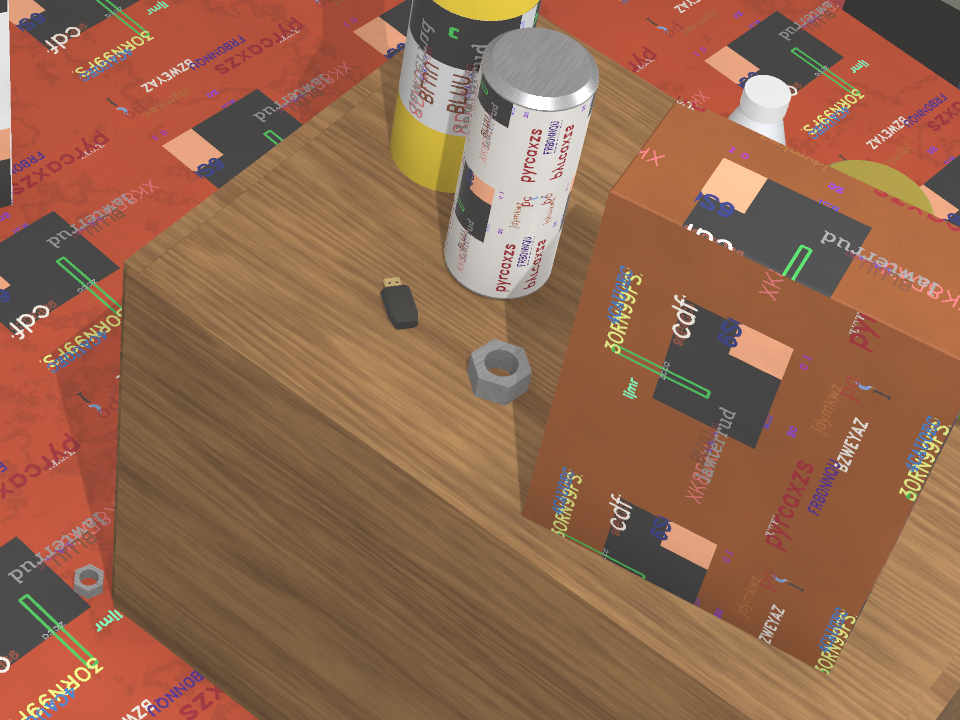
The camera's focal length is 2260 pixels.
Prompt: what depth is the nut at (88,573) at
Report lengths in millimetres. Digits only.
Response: 1288

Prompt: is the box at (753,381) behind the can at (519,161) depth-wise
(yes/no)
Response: no

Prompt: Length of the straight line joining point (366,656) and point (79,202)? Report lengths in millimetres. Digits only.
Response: 472

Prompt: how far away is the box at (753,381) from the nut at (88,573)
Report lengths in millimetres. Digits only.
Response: 538

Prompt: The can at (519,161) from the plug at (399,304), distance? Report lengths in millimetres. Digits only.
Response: 101

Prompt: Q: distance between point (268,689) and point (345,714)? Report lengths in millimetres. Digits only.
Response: 59

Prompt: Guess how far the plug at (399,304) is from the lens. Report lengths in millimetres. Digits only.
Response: 1067

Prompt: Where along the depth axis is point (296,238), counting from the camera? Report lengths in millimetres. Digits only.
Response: 1094

